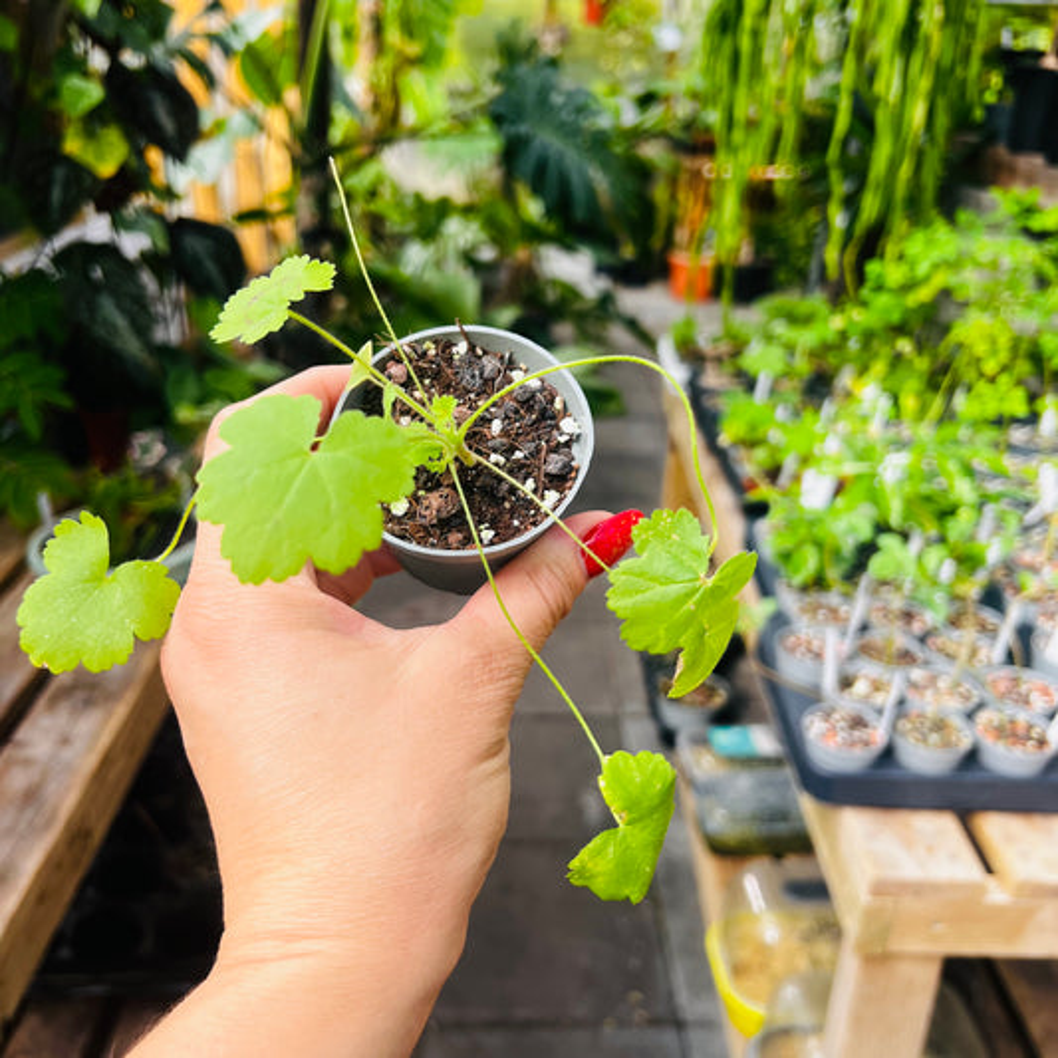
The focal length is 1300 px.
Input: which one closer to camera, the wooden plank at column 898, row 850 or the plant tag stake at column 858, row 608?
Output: wooden plank
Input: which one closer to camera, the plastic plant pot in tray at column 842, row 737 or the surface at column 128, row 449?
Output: plastic plant pot in tray at column 842, row 737
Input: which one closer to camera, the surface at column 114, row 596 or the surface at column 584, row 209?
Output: surface at column 114, row 596
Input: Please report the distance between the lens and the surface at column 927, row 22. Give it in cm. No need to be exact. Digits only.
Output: 92
